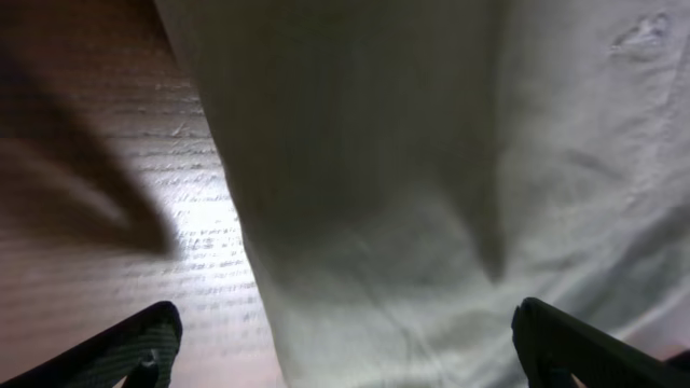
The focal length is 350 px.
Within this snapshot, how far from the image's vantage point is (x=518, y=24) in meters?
0.10

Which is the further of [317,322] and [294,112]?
[317,322]

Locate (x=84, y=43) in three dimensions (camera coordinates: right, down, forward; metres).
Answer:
(-0.055, -0.032, 0.073)

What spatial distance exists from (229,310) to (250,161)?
0.188ft

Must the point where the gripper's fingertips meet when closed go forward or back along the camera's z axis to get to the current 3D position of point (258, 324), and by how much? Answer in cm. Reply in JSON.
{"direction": "forward", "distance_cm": 3.5}

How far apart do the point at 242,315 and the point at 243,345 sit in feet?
0.05

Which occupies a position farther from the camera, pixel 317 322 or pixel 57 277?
pixel 317 322

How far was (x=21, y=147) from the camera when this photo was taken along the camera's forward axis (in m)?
0.08

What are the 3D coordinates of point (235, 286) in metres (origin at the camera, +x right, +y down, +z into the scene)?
(-0.038, 0.031, 0.118)

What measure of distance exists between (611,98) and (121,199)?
0.17 metres

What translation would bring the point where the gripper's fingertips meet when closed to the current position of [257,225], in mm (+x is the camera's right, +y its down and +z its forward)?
(-27, -24, 13)

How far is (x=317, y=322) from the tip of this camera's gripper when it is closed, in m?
0.04

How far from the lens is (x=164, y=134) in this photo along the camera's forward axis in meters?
0.09

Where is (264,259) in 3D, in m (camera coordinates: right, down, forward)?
(-0.027, 0.021, 0.115)

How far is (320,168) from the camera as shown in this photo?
0.10m

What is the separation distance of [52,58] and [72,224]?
0.133 ft

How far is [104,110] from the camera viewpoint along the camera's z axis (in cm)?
8.0

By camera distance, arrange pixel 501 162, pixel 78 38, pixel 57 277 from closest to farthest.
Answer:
1. pixel 78 38
2. pixel 57 277
3. pixel 501 162

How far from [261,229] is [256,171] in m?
0.02

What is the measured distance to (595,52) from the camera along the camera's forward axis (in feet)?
0.39

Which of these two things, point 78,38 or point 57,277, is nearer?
point 78,38

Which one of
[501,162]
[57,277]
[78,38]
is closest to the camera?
[78,38]

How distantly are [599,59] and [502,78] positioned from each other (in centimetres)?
4.2

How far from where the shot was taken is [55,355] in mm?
104

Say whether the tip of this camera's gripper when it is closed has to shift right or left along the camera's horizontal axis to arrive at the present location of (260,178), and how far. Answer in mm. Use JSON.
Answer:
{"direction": "left", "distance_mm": 24}

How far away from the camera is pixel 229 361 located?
13.4 cm

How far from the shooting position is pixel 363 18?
85mm
